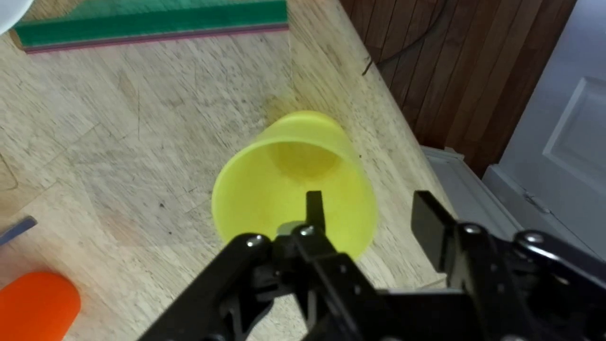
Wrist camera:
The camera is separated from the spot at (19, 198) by 272 millimeters.
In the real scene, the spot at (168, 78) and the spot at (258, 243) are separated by 154 millimeters, point to point.
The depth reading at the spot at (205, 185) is 255 millimeters.
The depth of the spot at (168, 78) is 223 millimeters.
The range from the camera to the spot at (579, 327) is 101 millimeters.
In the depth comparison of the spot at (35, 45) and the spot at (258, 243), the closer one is the spot at (258, 243).
